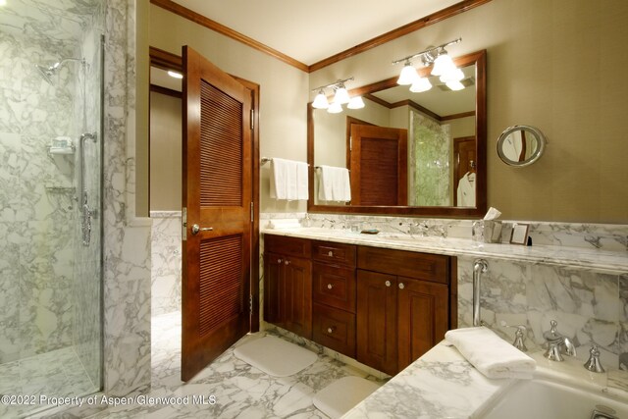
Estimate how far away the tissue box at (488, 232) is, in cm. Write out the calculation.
Endpoints: (471, 231), (501, 231)
True size: about 17.9 cm
Size in pixels = 501 - 471 = 30 px
Focal length: about 300 px
Distance from the camera = focal length * true size / size in pixels = 300 * 17.9 / 30 = 179.0 cm
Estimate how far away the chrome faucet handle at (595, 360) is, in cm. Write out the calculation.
Endpoints: (592, 345), (600, 373)
True size: about 10.3 cm
Size in pixels = sqrt((600 - 592)^2 + (373 - 345)^2) = 29 px
Distance from the camera = focal length * true size / size in pixels = 300 * 10.3 / 29 = 106.6 cm
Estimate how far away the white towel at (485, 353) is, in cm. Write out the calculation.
Endpoints: (452, 329), (525, 379)
True size: about 29.8 cm
Size in pixels = sqrt((525 - 452)^2 + (379 - 329)^2) = 88 px
Distance from the camera = focal length * true size / size in pixels = 300 * 29.8 / 88 = 101.6 cm
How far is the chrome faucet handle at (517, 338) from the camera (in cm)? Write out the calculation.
Endpoints: (505, 321), (523, 351)
True size: about 14.6 cm
Size in pixels = sqrt((523 - 505)^2 + (351 - 321)^2) = 35 px
Distance from the camera = focal length * true size / size in pixels = 300 * 14.6 / 35 = 125.1 cm
